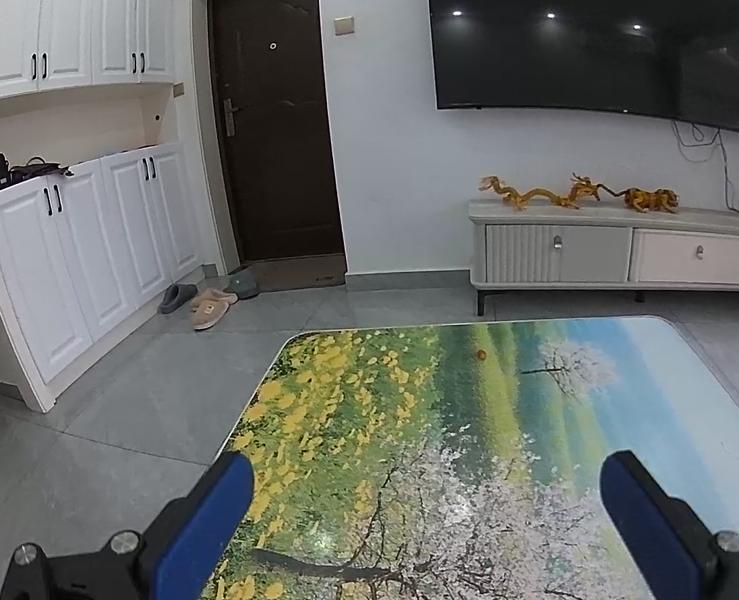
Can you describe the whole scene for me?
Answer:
A table with a printed landscape of yellow flowers and blossoming trees fills the foreground, with two dark gripper fingers at the lower edges. Behind it are a low TV stand with golden dragon-like figures and a large screen on the wall. White cabinets, a dark brown door and some slippers are on the left.
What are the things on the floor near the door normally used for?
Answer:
They are slippers, worn on the feet for walking around indoors.
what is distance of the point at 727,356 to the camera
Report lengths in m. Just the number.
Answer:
1.083
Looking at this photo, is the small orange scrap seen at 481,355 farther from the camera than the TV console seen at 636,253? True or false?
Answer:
False
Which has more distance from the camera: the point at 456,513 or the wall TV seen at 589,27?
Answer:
wall TV seen at 589,27
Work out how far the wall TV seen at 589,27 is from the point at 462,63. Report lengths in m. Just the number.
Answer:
0.573
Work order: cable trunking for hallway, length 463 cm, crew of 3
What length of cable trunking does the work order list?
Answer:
The work order lists 463 cm of cable trunking.
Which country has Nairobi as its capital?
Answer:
Nairobi is the capital of Kenya.
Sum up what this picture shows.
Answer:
It shows a room seen from a gripper camera, with a colourful printed tabletop in front and a door, cabinets and a TV further back.
